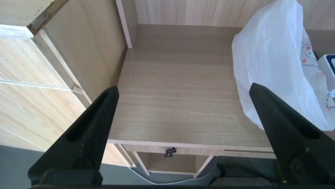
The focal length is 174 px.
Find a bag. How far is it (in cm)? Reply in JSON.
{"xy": [277, 68], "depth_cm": 35.2}
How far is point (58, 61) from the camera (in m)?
0.299
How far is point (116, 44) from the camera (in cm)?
50.6
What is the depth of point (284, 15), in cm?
35.5
